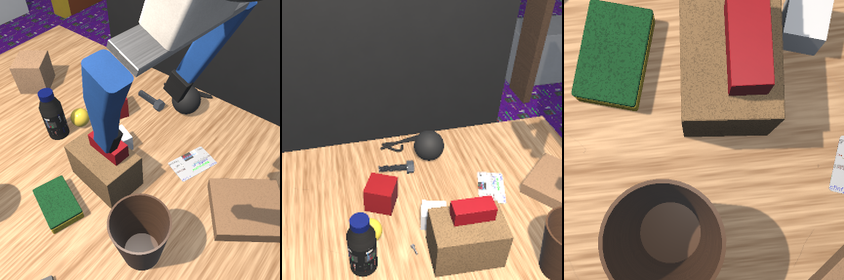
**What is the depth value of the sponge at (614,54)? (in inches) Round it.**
16

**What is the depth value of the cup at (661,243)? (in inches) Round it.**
15

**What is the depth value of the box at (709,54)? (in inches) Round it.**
13

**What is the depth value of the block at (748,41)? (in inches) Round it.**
12

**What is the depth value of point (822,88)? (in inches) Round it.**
17

